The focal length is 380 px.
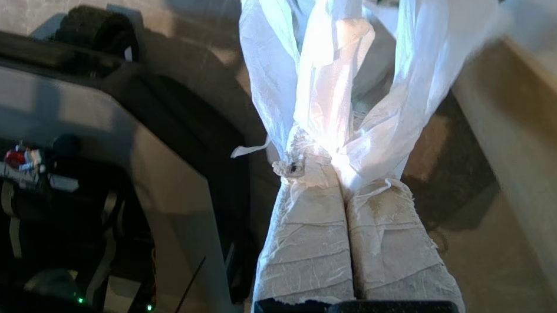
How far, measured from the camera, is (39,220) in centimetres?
61.5

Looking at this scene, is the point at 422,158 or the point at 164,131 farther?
the point at 422,158

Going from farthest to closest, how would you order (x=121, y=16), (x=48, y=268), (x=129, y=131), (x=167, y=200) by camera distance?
1. (x=48, y=268)
2. (x=121, y=16)
3. (x=167, y=200)
4. (x=129, y=131)

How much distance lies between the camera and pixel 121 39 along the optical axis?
0.577 m

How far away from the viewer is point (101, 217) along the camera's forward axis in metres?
0.596

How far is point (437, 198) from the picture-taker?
75.2 centimetres

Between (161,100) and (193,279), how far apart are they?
27.3 cm

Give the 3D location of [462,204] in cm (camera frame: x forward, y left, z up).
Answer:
(75.1, -37.1, -9.7)

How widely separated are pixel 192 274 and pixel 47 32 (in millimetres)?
489

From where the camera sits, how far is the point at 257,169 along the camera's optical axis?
75.4 cm

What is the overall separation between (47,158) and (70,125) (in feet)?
0.213

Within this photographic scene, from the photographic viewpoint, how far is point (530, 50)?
369mm

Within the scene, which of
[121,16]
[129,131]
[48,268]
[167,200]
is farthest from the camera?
[48,268]

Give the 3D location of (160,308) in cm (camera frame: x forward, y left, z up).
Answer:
(63.8, 19.2, -24.8)

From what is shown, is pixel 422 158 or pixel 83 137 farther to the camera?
pixel 422 158

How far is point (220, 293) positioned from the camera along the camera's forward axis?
23.97 inches

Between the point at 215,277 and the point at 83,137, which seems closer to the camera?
the point at 83,137

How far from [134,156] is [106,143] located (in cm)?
3.3

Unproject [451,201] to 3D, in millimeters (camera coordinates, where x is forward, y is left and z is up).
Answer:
(751, -349, -92)

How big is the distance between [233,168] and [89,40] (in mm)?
266

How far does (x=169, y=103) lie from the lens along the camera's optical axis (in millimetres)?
481

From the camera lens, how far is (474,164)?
69.5 centimetres

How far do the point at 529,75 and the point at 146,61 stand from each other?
0.585 m
